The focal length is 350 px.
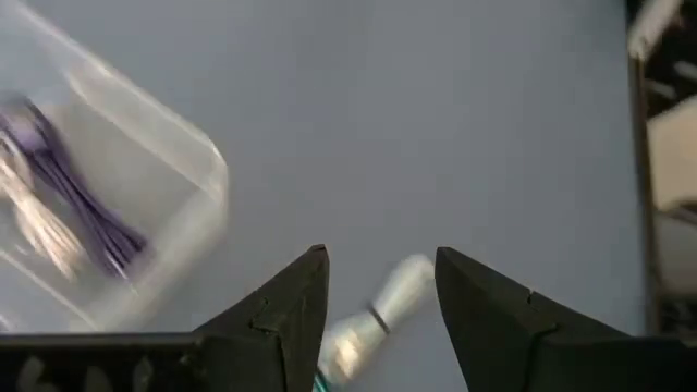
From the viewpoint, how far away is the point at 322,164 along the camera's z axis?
0.328 metres

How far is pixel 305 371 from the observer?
0.076m

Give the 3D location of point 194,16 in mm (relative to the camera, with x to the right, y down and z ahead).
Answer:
(-161, -187, 357)

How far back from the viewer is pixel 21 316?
242 mm

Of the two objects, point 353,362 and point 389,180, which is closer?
point 353,362

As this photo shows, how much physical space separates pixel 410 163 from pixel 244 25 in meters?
0.225

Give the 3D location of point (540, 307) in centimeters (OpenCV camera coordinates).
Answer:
(3.6, 2.1, 6.7)

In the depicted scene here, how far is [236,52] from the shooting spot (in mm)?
352

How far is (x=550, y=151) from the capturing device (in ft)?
1.267

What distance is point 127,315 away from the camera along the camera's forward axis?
10.02 inches

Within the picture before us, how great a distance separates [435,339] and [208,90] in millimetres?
302

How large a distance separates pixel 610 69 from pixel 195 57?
1.660 feet

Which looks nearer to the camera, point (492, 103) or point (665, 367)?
point (665, 367)

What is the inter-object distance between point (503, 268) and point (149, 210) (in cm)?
31.2

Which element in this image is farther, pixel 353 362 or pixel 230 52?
pixel 230 52

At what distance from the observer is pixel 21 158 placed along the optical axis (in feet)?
0.878

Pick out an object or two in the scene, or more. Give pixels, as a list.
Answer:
- purple cable [94, 212]
- clear bin [163, 130]

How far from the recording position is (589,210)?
1.210ft
